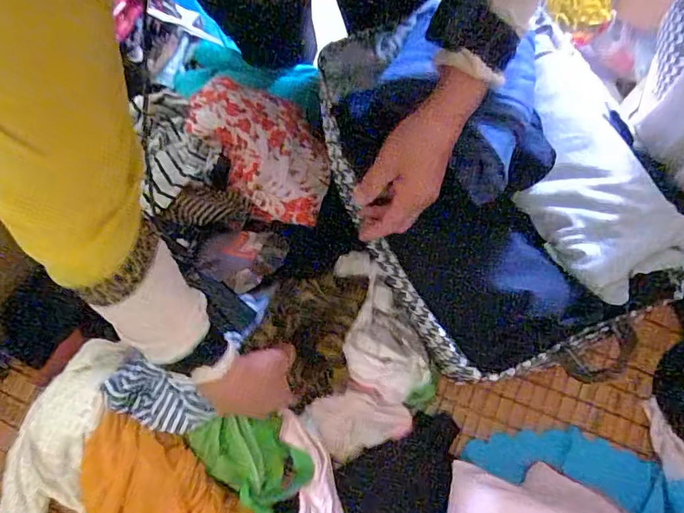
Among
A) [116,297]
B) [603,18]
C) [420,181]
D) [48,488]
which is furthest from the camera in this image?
[603,18]

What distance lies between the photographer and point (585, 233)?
508mm

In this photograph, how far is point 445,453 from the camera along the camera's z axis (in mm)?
675

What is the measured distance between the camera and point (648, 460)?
64.6 centimetres

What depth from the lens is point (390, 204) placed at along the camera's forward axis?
49.7 cm

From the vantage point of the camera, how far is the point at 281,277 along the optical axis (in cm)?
62.2

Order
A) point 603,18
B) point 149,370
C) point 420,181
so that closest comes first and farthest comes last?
point 420,181 → point 149,370 → point 603,18

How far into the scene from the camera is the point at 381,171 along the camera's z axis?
1.587 feet

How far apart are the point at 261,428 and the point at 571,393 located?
17.30 inches

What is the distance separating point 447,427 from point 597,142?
42.1cm

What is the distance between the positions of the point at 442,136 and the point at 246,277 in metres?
0.294

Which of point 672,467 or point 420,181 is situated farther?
point 672,467

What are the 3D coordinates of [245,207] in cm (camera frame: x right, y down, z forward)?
(-12.6, -6.4, 62.8)

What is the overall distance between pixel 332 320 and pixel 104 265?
274 millimetres

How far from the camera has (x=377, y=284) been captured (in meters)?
0.614

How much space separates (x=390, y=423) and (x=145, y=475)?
1.040ft

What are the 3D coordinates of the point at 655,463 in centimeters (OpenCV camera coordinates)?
(41.8, 27.6, 64.2)

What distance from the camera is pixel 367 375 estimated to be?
63.6 cm

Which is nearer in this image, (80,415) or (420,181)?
(420,181)

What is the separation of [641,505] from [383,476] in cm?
33.3

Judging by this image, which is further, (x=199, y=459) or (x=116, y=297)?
(x=199, y=459)

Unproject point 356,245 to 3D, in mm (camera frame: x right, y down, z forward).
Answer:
(19, -14, 637)

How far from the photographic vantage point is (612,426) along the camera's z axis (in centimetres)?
67.1
